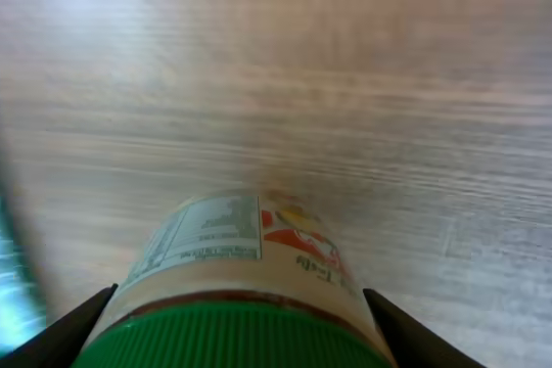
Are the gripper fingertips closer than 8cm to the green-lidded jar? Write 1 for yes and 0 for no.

1

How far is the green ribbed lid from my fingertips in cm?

4.1

